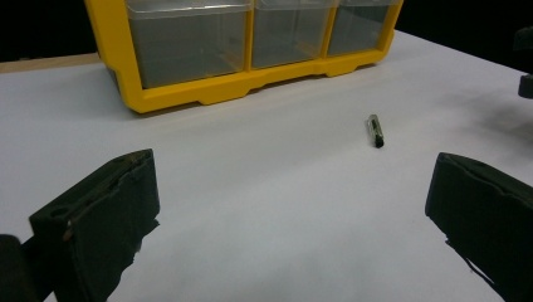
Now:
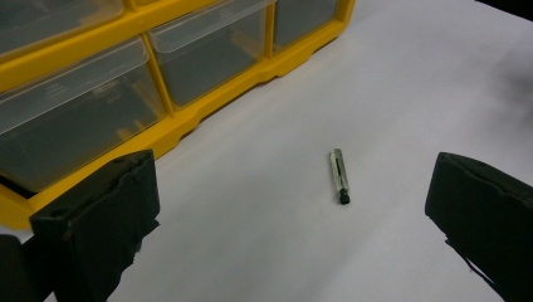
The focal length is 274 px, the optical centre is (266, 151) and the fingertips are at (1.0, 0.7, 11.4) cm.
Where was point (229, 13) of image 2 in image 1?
[306, 2]
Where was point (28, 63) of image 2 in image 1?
out of view
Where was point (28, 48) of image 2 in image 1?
out of view
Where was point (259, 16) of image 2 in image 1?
[323, 20]
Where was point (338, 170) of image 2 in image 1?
[374, 127]
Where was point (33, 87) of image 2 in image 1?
out of view
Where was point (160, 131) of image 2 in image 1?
[237, 77]
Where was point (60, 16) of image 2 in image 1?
out of view
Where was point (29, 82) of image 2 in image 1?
out of view
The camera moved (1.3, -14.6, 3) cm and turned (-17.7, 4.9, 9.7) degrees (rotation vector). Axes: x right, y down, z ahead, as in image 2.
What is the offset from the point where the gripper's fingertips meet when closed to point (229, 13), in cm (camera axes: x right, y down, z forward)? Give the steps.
Match in image 1: (306, 2)
Lens distortion: small
With the camera's turn undone = (306, 2) rotated by (17.7, -4.9, -9.7) degrees = (249, -138)
Shift in y = -138 − 13 = -151 px
Pixels from centre = -138 − 151 = -289 px
Depth = (focal length × move down − pixels from centre × move ahead) ÷ shift = (274 × (-14.6) − (-289) × 3) ÷ (-151) = (-4000.4 − (-867)) ÷ (-151) = -3133.4 ÷ (-151) = 20.8 cm
Right of the camera = (x − centre x) × depth ÷ focal length = (229 − 266) × 20.8 ÷ 274 = -2.8 cm
Down from the camera = (y − centre y) × depth ÷ focal length = (13 − 151) × 20.8 ÷ 274 = -10.5 cm
From the fingertips = (right, down, depth) − fingertips = (-2.8, -10.5, 20.8) − (1.0, 0.7, 11.4) = (-3.8, -11.2, 9.4) cm
Between the fingers? no
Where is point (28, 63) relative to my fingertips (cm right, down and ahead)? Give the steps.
Match in image 1: out of view, so can't triangulate
Depth ≈ 13.9 cm
Right of the camera = (x − centre x) × depth ÷ focal length = (28 − 266) × 13.9 ÷ 274 = -12.1 cm
Down from the camera = (y − centre y) × depth ÷ focal length = (63 − 151) × 13.9 ÷ 274 = -4.5 cm
From the fingertips = (right, down, depth) − fingertips = (-12.1, -4.5, 13.9) − (1.0, 0.7, 11.4) = (-13.1, -5.2, 2.5) cm
Between the fingers? no
